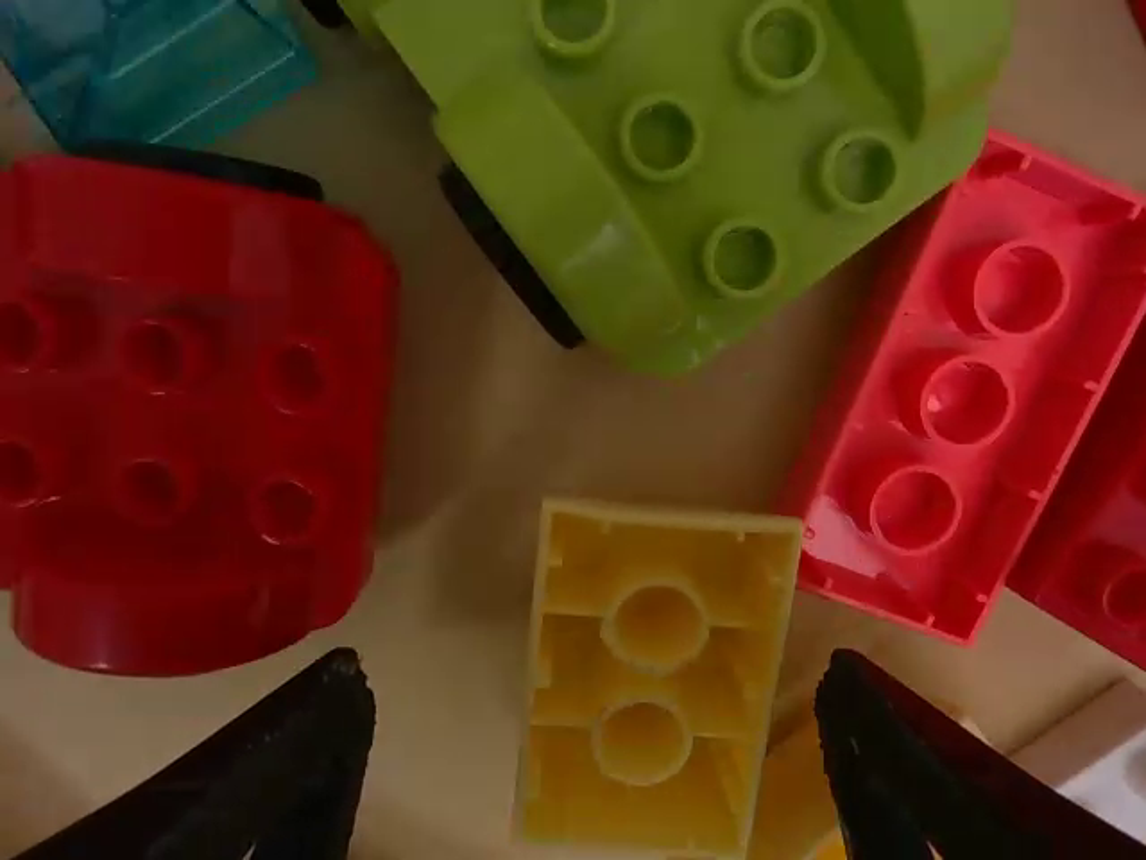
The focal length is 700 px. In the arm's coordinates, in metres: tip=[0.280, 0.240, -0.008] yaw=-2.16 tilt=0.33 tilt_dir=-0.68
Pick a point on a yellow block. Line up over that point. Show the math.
Yellow block: pixel (654, 631)
Going straight down, the gripper lands at: (591, 690)
Offset right in the image ≈ 0.008 m
Offset up in the image ≈ 0.009 m
Image right, in the arm's axes = (cos(yaw), sin(yaw)) = (cos(-2.16), sin(-2.16)) = (-0.556, -0.831)
Image up, in the arm's axes = (-sin(yaw), cos(yaw)) = (0.831, -0.556)
Move = offset right × image right + offset up × image up = 0.008 × (-0.556, -0.831) + 0.009 × (0.831, -0.556) = (0.003, -0.012) m
Goal = tip + move = (0.280, 0.240) + (0.003, -0.012) = (0.283, 0.228) m
Distance to move = √(0.003² + (-0.012)²) = 0.012 m
Already lined up (within 0.02 m)? 0.012 < 0.02, so yes
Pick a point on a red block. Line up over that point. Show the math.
Red block: pixel (966, 395)
Going straight down, the gripper lands at: (591, 690)
Offset right in the image ≈ 0.055 m
Offset up in the image ≈ 0.039 m
Image right, in the arm's axes = (cos(yaw), sin(yaw)) = (cos(-2.16), sin(-2.16)) = (-0.556, -0.831)
Image up, in the arm's axes = (-sin(yaw), cos(yaw)) = (0.831, -0.556)
Move = offset right × image right + offset up × image up = 0.055 × (-0.556, -0.831) + 0.039 × (0.831, -0.556) = (0.002, -0.067) m
Goal = tip + move = (0.280, 0.240) + (0.002, -0.067) = (0.282, 0.173) m
Distance to move = √(0.002² + (-0.067)²) = 0.067 m
Already lined up (within 0.02 m)? 0.067 ≥ 0.02, so no
